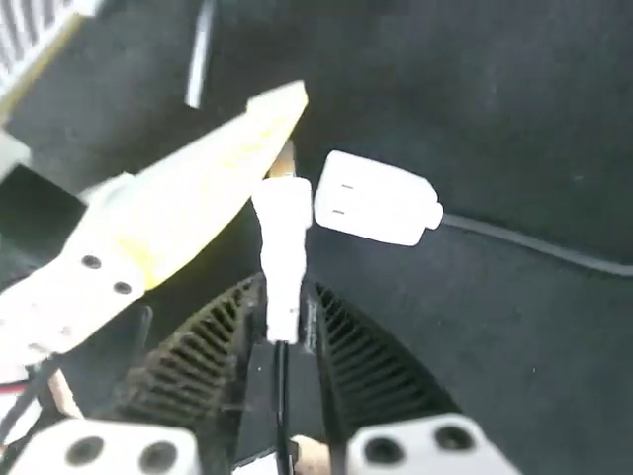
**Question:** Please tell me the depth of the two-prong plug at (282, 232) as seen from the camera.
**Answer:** roughly 12.6 cm

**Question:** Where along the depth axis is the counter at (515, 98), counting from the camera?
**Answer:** roughly 18.8 cm

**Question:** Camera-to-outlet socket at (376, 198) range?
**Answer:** roughly 19.0 cm

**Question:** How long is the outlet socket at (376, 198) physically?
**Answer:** roughly 5.6 cm

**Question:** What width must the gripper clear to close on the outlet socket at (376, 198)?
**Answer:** roughly 3.3 cm

